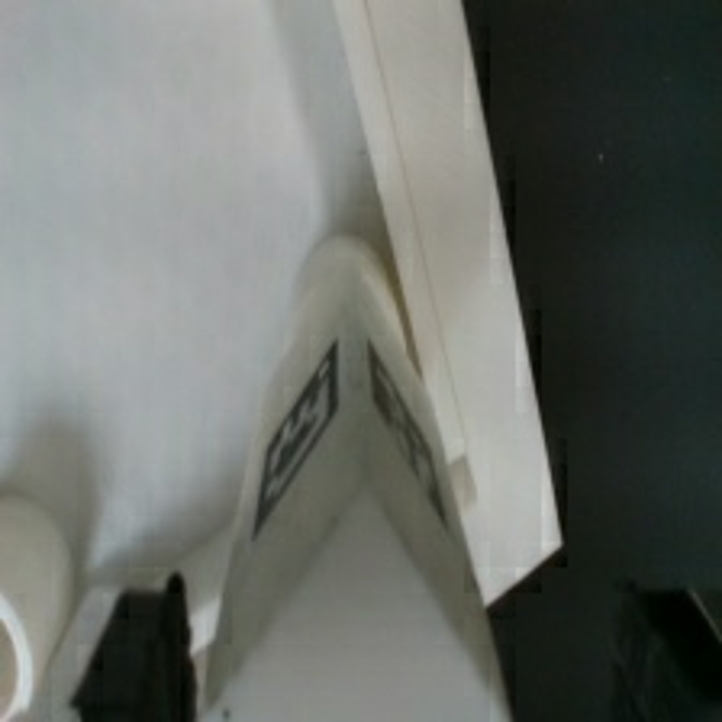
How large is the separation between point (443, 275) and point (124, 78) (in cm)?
9.3

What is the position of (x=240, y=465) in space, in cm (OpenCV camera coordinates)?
(-4.2, 2.0, 16.8)

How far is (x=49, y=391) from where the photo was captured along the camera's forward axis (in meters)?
0.16

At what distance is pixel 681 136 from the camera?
0.16m

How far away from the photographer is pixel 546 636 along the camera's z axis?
193 mm

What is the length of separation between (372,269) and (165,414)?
72mm

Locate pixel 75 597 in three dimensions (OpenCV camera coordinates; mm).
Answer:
(-98, 46, 172)

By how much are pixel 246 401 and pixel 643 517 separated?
0.14 meters

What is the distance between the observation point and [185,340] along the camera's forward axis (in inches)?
6.22

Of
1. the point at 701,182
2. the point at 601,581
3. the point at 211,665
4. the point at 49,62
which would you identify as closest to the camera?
the point at 211,665

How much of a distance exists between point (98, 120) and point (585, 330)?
0.505 feet

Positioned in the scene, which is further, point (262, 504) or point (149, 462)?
point (149, 462)

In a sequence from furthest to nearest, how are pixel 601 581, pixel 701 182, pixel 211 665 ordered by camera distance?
pixel 601 581 > pixel 701 182 > pixel 211 665

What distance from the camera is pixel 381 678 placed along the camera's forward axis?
6.8cm

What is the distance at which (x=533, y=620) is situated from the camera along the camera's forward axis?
7.52 inches

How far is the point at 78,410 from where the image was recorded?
15.9cm

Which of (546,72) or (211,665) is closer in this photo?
(211,665)

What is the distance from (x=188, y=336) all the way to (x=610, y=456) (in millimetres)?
145

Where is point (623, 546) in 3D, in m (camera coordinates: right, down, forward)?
(0.095, 0.040, 0.188)

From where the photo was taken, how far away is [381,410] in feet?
0.28

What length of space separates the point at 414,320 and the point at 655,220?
8.8 centimetres

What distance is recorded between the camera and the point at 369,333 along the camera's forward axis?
10.5cm

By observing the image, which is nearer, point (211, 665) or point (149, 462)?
point (211, 665)
